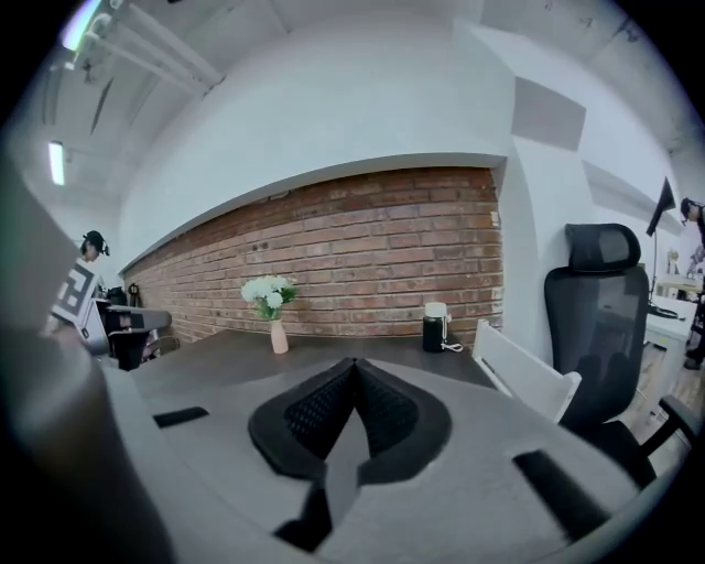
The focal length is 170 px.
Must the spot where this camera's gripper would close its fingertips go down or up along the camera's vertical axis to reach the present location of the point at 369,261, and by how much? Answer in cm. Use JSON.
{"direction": "up", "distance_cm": 11.7}

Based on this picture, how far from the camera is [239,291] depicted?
809 millimetres

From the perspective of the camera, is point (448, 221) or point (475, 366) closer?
point (475, 366)

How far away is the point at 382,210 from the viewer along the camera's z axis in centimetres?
63.2

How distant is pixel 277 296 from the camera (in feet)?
1.586

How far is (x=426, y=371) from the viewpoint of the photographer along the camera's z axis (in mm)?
398

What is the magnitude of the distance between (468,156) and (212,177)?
3.881 ft

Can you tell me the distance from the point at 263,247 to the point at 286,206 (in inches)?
8.98

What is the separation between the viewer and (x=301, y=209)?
2.300ft

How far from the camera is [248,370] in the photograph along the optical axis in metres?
0.446

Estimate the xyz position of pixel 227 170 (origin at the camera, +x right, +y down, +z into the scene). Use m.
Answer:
(-0.624, -0.531, 0.623)

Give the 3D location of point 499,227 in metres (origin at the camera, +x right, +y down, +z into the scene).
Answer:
(0.592, -0.204, 0.536)

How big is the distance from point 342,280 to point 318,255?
148 millimetres

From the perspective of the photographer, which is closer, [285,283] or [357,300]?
[285,283]

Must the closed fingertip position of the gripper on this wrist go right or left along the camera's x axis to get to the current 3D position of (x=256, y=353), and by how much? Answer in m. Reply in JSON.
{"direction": "left", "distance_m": 0.374}

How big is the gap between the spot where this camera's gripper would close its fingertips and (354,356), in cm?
47.1

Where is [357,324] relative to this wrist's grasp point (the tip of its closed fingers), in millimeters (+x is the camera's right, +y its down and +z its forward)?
(22, 144, 580)

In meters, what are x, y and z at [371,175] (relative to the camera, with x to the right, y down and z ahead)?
(0.074, -0.422, 0.627)

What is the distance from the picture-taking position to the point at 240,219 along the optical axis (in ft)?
2.550

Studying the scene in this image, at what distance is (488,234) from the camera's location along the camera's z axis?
0.550 meters

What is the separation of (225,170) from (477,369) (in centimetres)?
128.3

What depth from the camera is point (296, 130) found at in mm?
532

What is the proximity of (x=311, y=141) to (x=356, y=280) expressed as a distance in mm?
579

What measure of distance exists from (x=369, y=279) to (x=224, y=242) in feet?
2.798

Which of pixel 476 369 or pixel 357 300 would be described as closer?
pixel 476 369
